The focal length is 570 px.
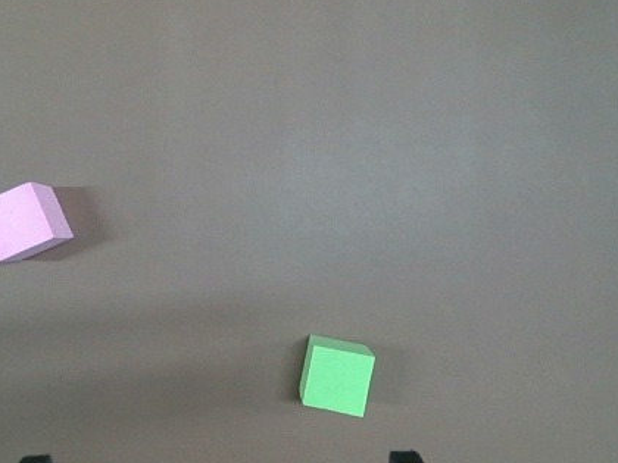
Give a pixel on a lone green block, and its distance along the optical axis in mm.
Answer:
(337,375), 543 mm

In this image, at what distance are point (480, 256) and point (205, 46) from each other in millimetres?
365

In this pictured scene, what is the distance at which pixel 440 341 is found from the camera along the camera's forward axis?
2.012ft

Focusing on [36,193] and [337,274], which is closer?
[36,193]

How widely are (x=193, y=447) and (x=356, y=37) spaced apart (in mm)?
468

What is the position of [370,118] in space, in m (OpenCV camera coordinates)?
(0.063, -0.118, 0.610)

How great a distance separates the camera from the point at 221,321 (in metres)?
0.60

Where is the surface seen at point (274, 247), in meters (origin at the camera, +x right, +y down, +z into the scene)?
(-0.037, 0.017, 0.601)

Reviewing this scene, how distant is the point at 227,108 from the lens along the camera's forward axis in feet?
1.97

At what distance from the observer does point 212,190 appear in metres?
0.60

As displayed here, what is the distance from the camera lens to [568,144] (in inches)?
24.57

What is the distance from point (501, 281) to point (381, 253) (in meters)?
0.13

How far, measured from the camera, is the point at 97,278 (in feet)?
1.93

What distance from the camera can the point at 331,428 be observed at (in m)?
0.60

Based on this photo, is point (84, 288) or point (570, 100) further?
point (570, 100)

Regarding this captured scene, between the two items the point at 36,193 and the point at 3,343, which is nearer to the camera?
the point at 36,193

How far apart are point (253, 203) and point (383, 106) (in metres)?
0.17

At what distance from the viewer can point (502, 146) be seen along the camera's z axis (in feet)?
2.03
